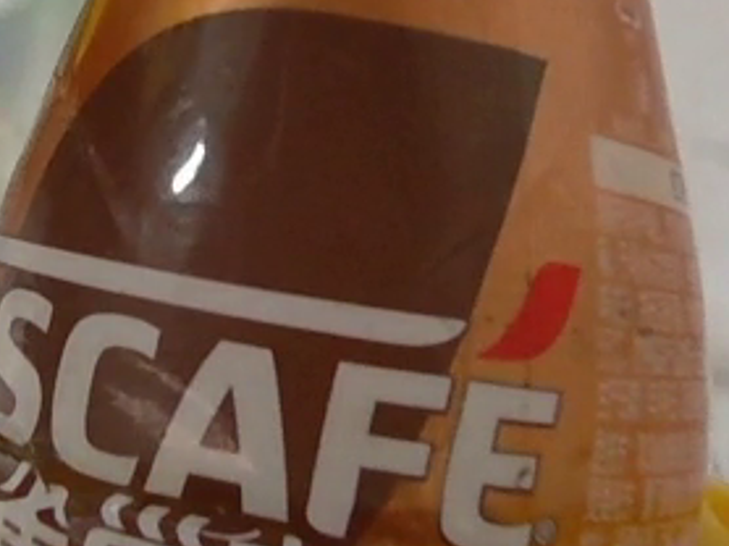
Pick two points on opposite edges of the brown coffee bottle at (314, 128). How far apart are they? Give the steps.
True span ≈ 4.3 cm
Edges: (35, 128), (669, 128)
Span in the image = 669 − 35 = 634 px
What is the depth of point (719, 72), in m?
0.247
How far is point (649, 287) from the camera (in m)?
0.064
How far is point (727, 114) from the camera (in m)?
0.241
